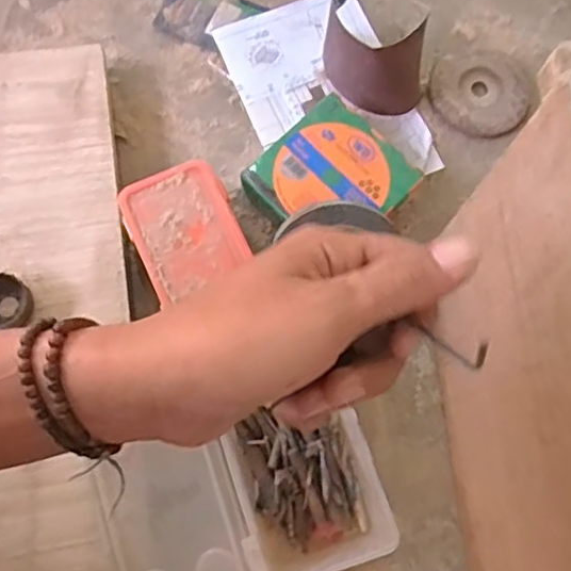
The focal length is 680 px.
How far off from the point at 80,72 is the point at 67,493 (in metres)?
0.359

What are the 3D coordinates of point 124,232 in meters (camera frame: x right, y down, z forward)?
(-0.131, -0.043, 0.551)

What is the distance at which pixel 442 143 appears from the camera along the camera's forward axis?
635 mm

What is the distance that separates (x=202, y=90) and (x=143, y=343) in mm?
456

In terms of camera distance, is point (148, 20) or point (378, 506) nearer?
point (378, 506)

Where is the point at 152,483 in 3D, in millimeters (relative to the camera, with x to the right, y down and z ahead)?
(-98, 146, 505)

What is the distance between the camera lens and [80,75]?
0.602m

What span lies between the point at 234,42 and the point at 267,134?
101mm

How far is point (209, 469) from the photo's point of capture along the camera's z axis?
1.637ft

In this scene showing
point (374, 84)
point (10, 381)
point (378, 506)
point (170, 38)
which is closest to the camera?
point (10, 381)

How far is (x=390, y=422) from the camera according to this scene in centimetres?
57.5

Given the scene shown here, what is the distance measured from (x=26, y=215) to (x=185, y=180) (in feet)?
0.456

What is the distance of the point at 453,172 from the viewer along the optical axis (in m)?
0.637

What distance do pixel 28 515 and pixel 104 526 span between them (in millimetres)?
59

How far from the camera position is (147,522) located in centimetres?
50.3

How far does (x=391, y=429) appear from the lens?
1.882ft

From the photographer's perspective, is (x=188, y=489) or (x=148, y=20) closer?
(x=188, y=489)

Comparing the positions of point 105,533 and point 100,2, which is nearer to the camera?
point 105,533

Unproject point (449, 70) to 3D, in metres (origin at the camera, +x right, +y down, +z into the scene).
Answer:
(0.156, -0.205, 0.646)

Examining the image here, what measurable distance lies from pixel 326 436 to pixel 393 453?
3.62 inches

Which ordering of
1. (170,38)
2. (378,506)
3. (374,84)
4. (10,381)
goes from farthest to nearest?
(170,38) → (374,84) → (378,506) → (10,381)

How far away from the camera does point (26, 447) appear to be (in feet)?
0.878

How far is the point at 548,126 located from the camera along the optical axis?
33.6 cm
